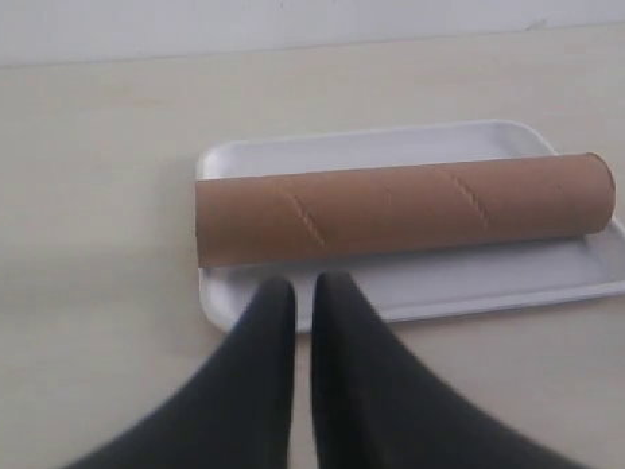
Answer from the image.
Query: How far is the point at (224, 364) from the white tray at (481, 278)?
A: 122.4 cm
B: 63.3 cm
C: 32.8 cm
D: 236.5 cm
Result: C
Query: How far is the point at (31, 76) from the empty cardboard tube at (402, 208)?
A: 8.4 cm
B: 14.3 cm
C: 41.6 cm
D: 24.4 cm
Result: C
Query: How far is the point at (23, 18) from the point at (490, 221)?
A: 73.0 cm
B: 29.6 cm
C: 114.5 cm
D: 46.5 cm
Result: D
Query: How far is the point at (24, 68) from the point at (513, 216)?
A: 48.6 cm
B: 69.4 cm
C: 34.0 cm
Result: A
